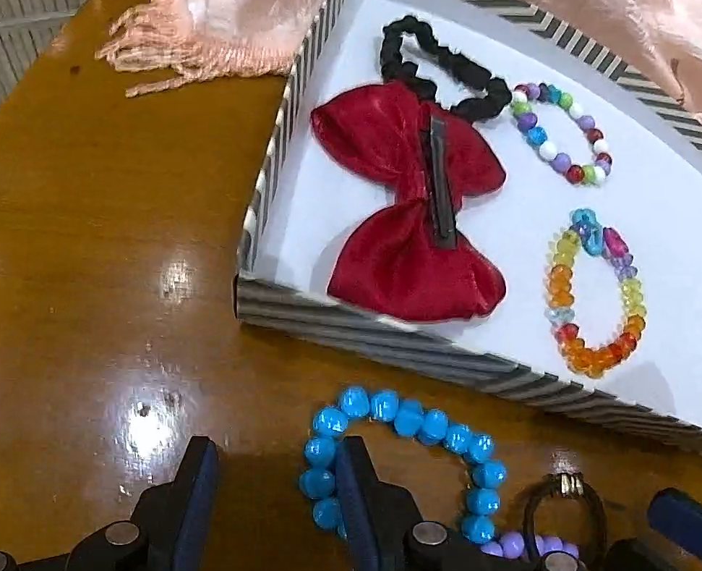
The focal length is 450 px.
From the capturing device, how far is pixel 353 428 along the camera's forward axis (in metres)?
0.131

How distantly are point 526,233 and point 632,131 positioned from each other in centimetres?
16.7

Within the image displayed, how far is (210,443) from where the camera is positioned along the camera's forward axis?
10.5cm

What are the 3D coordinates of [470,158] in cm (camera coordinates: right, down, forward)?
(4.8, -5.1, 16.8)

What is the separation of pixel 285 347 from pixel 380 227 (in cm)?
4.8

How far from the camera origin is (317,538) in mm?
115

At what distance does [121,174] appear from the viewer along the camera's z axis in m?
0.151

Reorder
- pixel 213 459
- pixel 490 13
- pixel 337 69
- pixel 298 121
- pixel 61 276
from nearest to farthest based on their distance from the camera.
pixel 213 459 → pixel 61 276 → pixel 298 121 → pixel 337 69 → pixel 490 13

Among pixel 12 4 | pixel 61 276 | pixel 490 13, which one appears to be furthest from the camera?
pixel 12 4

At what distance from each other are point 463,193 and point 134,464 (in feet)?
0.497

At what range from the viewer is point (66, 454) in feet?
0.349

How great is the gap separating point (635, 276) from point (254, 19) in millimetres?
217

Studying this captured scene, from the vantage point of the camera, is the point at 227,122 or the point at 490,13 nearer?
the point at 227,122

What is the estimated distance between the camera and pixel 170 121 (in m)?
0.167

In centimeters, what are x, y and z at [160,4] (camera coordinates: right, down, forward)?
(-9.8, -16.3, 19.8)

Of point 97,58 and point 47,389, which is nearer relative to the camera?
point 47,389

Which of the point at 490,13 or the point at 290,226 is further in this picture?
the point at 490,13

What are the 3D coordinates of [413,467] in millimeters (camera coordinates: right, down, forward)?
(21, 56, 131)

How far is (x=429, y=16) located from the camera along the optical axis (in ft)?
0.767

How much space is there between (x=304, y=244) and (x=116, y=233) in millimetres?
67

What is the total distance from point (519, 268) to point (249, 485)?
128 mm

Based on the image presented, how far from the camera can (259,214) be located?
115mm

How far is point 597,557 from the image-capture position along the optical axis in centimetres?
13.0
